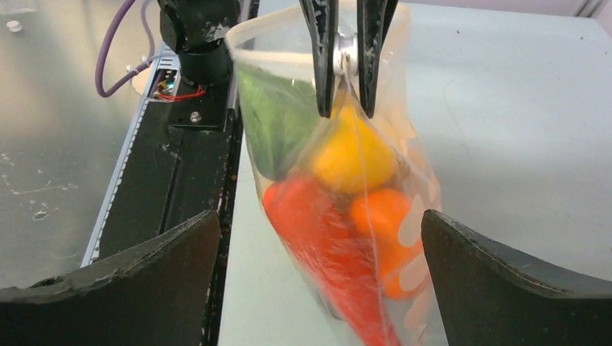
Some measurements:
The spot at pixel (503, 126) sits 507mm from the camera.
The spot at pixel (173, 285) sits 103mm from the camera.
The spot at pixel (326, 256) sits 204mm from the camera.
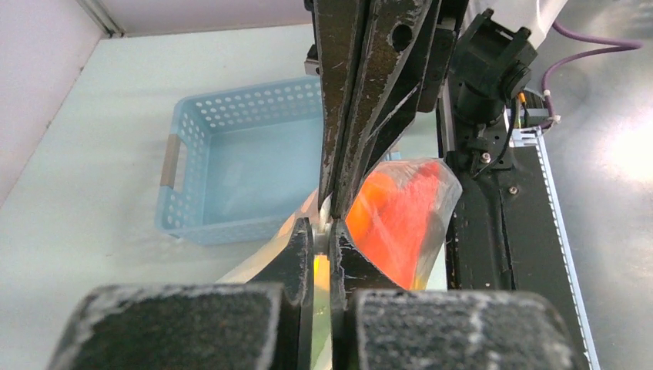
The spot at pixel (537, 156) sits 442mm from the camera.
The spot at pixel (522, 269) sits 379mm from the camera.
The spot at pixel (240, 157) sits 518mm from the camera.
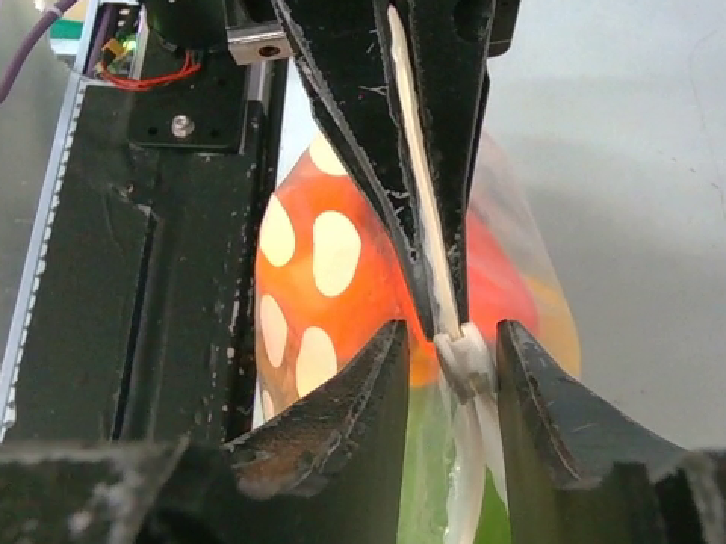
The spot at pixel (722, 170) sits 436mm from the camera.
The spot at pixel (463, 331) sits 151mm from the camera.
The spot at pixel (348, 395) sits 99mm from the camera.
